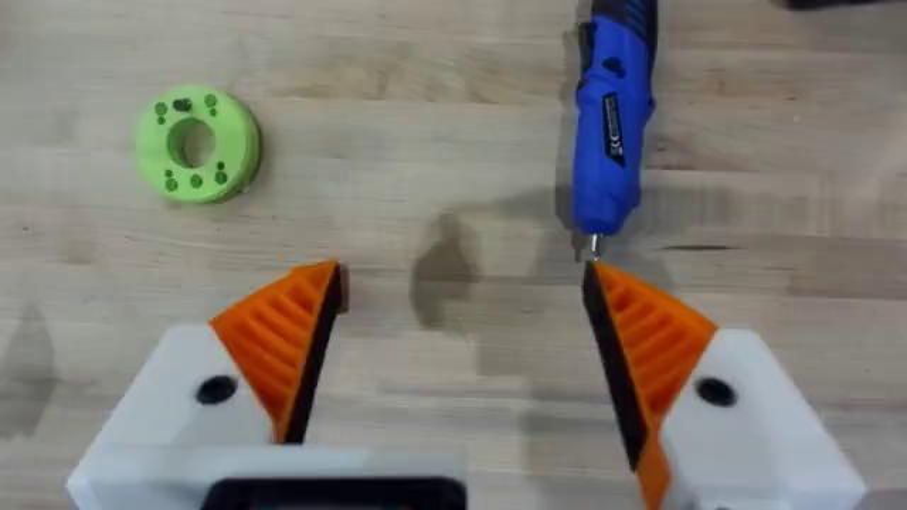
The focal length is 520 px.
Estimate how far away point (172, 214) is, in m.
0.409
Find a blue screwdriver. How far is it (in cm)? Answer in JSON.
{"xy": [618, 36], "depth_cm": 35.9}
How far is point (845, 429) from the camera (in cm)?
39.8
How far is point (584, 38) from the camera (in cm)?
37.4
